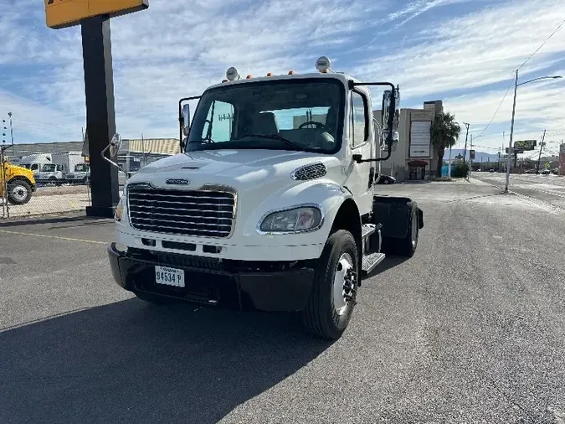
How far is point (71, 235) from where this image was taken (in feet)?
31.9

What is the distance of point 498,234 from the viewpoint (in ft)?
34.1

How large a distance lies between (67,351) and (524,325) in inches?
176

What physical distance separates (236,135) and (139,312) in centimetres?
226

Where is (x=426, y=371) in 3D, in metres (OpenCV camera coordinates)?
(1.16, 1.28, 3.37)

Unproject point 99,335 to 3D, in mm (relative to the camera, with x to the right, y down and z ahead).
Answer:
(-1783, 1201, 4078)

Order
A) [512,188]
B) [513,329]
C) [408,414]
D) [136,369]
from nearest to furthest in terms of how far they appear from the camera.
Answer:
[408,414] → [136,369] → [513,329] → [512,188]

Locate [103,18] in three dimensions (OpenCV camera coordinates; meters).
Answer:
(-5.40, -5.84, 12.64)

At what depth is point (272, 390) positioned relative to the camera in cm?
309

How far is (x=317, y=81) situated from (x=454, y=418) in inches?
136

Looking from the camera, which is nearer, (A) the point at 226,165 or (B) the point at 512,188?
(A) the point at 226,165

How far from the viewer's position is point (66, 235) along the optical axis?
9.73 meters

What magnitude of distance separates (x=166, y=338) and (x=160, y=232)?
3.54ft

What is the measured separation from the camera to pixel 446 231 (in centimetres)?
1080

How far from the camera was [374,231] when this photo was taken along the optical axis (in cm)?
564

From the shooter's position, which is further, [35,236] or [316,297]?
[35,236]

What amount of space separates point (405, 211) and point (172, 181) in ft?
15.6

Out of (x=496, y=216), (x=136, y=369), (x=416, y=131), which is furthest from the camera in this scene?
(x=416, y=131)

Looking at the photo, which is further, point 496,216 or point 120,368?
point 496,216

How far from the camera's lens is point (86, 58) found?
42.5 feet

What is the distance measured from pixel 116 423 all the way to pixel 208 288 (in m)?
1.13

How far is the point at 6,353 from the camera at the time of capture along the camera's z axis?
146 inches

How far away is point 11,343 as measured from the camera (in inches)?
153
